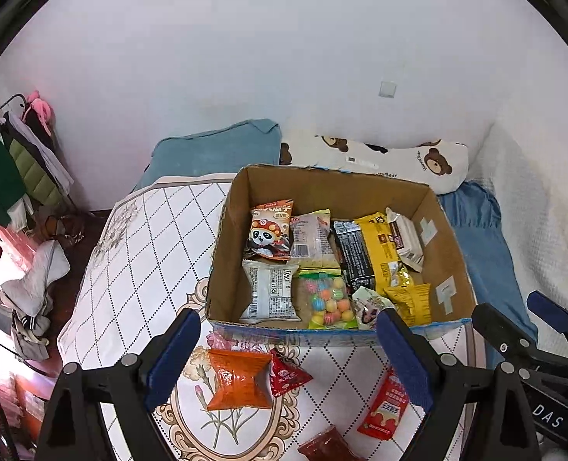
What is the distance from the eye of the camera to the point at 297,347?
30.1cm

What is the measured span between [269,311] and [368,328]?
0.14 m

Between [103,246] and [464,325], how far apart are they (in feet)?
2.41

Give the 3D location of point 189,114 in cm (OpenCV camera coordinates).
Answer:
(-49.4, -61.1, 106.5)

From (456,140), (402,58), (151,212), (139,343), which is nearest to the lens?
(139,343)

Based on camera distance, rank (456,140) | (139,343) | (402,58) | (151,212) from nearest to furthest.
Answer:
1. (139,343)
2. (151,212)
3. (402,58)
4. (456,140)

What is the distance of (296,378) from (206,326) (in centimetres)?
14.8

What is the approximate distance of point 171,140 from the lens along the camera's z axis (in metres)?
1.13

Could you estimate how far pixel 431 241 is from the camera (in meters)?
0.35

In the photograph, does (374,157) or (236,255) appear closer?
(236,255)

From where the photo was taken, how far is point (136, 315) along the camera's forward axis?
31.0 centimetres

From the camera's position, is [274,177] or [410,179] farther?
[410,179]

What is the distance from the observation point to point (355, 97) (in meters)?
0.97

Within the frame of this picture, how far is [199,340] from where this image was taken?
30.0 cm

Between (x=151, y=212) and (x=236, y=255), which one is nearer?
(x=236, y=255)

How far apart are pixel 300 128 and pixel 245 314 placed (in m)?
1.05

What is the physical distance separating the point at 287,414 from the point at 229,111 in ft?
3.96

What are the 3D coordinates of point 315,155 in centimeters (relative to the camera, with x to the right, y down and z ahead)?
(14.4, -34.7, 105.7)

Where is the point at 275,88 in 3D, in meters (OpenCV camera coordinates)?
(-0.041, -0.667, 0.974)

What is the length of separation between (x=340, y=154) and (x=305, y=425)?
1.07 meters

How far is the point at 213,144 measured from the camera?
1.10m

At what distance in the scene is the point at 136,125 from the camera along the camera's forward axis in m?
1.08

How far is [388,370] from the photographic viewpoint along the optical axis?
273mm
